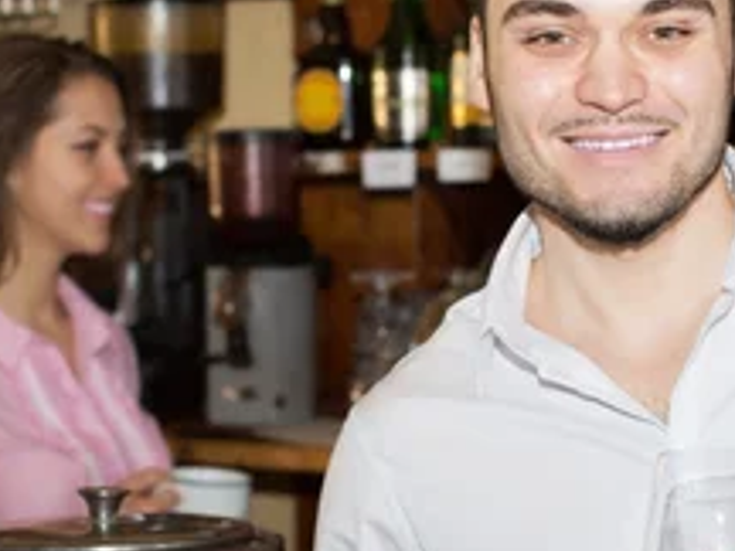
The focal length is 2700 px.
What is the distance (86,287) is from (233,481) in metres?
1.82

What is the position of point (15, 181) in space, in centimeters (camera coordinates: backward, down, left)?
(-385, -13, 50)

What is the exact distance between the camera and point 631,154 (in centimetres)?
190

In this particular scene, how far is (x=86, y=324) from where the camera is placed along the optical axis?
12.9ft

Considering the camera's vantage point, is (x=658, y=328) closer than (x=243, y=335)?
Yes

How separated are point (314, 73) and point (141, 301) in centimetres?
53

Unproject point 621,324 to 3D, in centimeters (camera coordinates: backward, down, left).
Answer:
(-198, 4, -19)

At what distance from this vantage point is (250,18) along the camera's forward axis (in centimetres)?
508

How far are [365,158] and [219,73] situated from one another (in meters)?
0.47

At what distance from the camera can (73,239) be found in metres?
3.87

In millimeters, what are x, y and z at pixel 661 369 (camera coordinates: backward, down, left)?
(-1961, 68, -215)

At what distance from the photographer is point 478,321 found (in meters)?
2.03

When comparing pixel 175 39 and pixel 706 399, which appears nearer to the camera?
pixel 706 399

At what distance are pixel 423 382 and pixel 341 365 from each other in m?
2.96

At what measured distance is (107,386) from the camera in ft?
12.6

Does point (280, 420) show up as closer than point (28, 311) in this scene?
No

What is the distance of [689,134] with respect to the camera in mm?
1896

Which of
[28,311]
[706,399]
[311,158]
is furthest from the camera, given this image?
[311,158]

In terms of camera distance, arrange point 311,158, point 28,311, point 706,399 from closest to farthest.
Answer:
point 706,399, point 28,311, point 311,158

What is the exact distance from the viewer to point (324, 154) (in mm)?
4697

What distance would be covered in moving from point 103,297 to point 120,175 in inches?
38.8

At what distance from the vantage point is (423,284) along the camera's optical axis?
15.7 feet

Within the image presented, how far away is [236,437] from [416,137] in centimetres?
60
